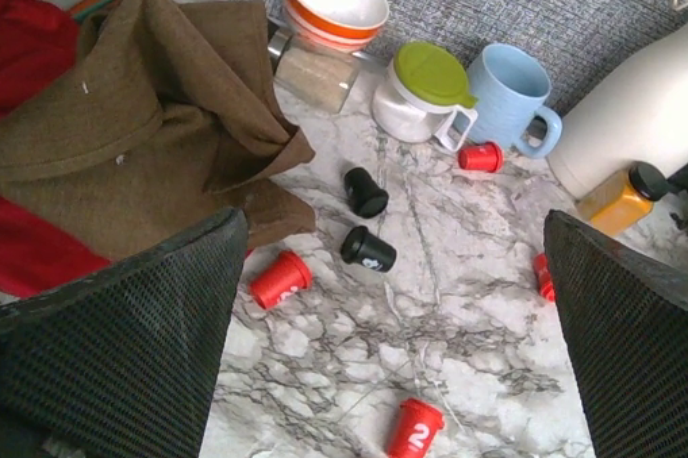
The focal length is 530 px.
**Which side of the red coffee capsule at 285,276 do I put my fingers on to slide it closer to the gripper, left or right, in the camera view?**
Left.

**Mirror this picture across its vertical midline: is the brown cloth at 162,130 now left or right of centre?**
Right.

